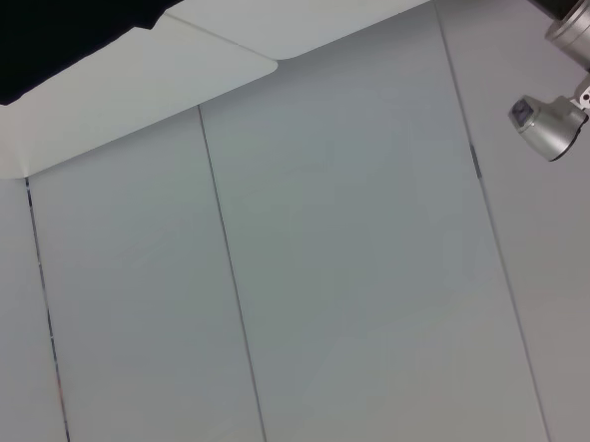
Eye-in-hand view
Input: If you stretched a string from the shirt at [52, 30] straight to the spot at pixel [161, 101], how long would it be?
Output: Somewhere around 28.3 cm.
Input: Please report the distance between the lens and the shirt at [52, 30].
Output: Somewhere near 62.1 cm.
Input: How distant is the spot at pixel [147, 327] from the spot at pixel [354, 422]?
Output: Looks like 38.2 cm.
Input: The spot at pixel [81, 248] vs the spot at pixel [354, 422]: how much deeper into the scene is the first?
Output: The gap is 22.4 cm.
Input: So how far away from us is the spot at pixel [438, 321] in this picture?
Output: About 81.5 cm.
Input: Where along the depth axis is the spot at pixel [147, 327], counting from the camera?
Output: The spot at pixel [147, 327] sits about 101.7 cm away.
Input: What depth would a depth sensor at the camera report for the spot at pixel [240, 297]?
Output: About 94.5 cm.
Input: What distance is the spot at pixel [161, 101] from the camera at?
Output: The camera is 89.9 cm from the spot at pixel [161, 101].
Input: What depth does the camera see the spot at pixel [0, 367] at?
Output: Approximately 101.2 cm.
